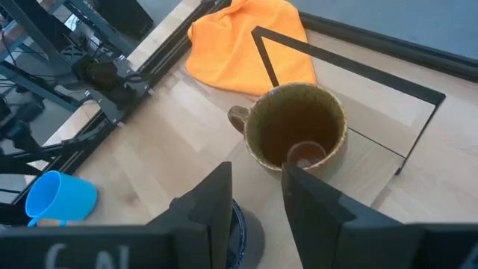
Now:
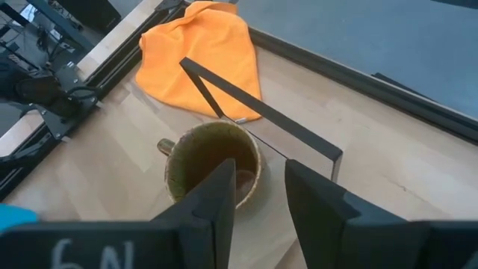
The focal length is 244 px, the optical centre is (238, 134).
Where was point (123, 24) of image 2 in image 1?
[170, 18]
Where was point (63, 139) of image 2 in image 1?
[119, 124]
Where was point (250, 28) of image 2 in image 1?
[300, 12]
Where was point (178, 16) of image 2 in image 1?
[223, 6]
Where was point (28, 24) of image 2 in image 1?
[71, 32]
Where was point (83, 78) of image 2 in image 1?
[134, 69]
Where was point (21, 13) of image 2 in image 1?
[65, 23]
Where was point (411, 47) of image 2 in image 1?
[457, 37]
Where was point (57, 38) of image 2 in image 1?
[97, 43]
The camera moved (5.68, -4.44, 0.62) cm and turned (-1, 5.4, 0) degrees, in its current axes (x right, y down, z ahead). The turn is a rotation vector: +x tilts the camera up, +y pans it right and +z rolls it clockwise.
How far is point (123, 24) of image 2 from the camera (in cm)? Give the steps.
Match in image 1: (170, 18)
Lens distortion: small
Corrected for the turn = (170, 18) rotated by (1, -5.4, 0) degrees = (144, 9)
Parallax in x = 144 − 123 = 21 px
Pixels from centre = 144 − 238 = -94 px
Depth = (focal length × move right − pixels from centre × move ahead) / parallax = (244 × 5.68 − (-94) × 0.62) / 21 = (1385.92 − (-58.28)) / 21 = 1444.2 / 21 = 68.8 cm
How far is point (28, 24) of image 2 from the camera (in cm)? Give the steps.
Match in image 1: (71, 32)
Lens distortion: small
Corrected for the turn = (71, 32) rotated by (1, -5.4, 0) degrees = (33, 19)
Parallax in x = 33 − 28 = 5 px, too small to triangulate
Estimated depth ≈ 271.6 cm
